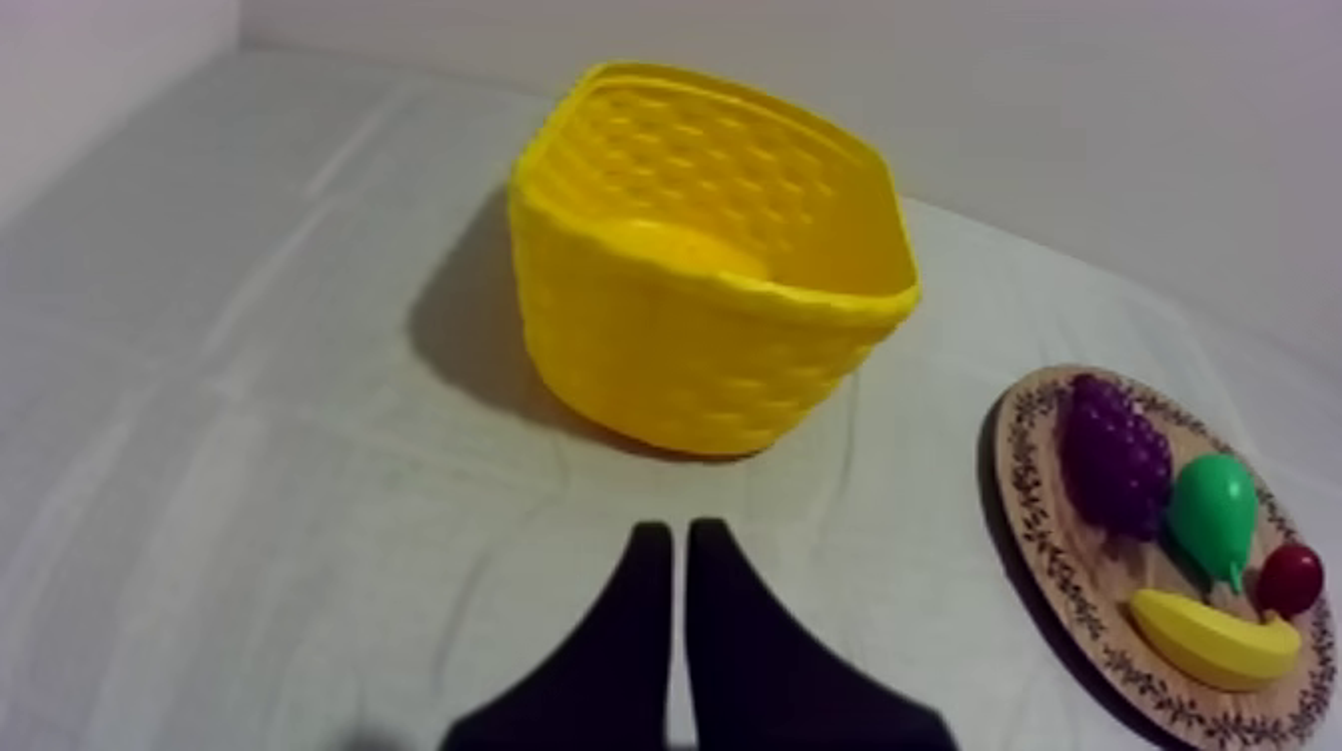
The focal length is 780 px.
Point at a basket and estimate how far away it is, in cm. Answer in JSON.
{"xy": [719, 324], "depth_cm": 31.0}
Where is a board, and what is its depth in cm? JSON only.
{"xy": [1093, 566], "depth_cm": 39.3}
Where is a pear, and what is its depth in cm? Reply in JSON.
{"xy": [1213, 506], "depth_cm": 39.6}
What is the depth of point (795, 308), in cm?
30.2
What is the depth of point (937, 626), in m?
0.345
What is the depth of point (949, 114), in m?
0.640
